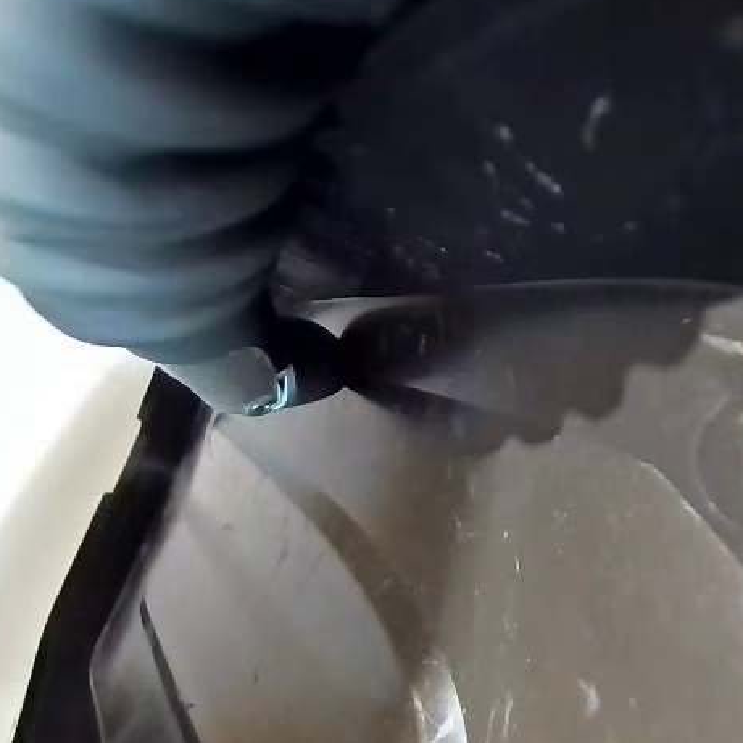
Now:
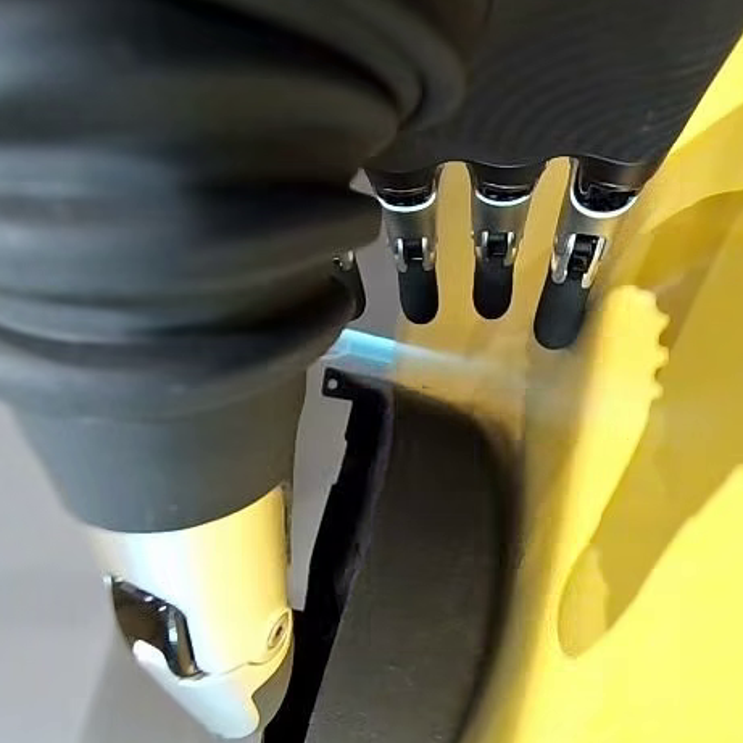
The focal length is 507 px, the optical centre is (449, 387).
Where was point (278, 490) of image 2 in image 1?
on the gripper
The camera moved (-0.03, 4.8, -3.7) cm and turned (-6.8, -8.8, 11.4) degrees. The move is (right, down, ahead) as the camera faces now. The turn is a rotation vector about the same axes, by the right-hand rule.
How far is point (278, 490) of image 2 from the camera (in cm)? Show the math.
Same point in image 1: it moves with the camera, so can't triangulate
Depth ≈ 8.4 cm
